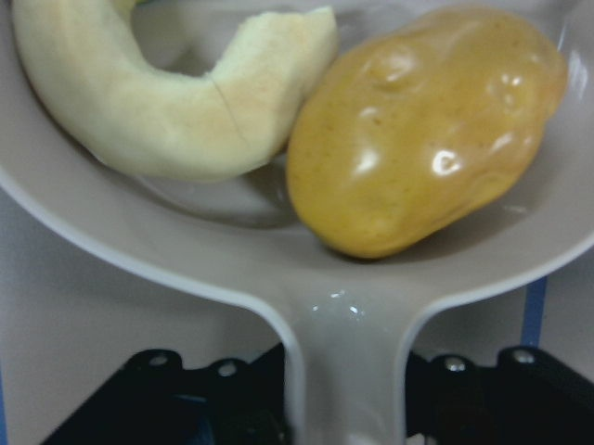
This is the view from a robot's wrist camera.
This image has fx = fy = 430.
Query: Which has the lower depth value, pixel (149, 248) or pixel (210, 409)?
A: pixel (149, 248)
B: pixel (210, 409)
Result: B
Query: Report the depth value at pixel (26, 379).
A: 45mm
B: 177mm
C: 89mm
D: 351mm
Result: B
Query: From the camera's point of view, is pixel (510, 104) more than 200mm away?
A: No
B: Yes
Result: A
Query: Depth reading at pixel (212, 325)?
A: 186mm
B: 373mm
C: 749mm
Result: A
